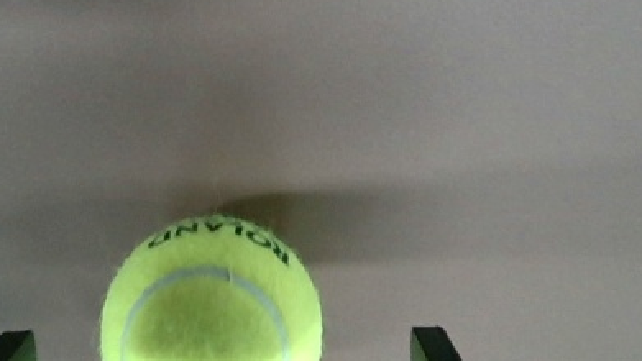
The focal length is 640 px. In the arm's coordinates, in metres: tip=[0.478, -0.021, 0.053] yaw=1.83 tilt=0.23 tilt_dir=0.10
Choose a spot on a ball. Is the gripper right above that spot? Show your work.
Ball: at (210, 329)
Where the gripper would land: (226, 328)
Error right in the image ≈ -0.003 m
Error up in the image ≈ 0.000 m
Image right, in the arm's axes = (cos(yaw), sin(yaw)) = (cos(1.83), sin(1.83)) = (-0.256, 0.967)
Image up, in the arm's axes = (-sin(yaw), cos(yaw)) = (-0.967, -0.256)
Move = error right × image right + error up × image up = -0.003 × (-0.256, 0.967) + 0.000 × (-0.967, -0.256) = (0.001, -0.003) m
Goal = tip + move = (0.478, -0.021) + (0.001, -0.003) = (0.479, -0.024) m
Distance to move = √(0.001² + (-0.003)²) = 0.003 m
Lined up (within 0.02 m)? 0.003 < 0.02, so yes
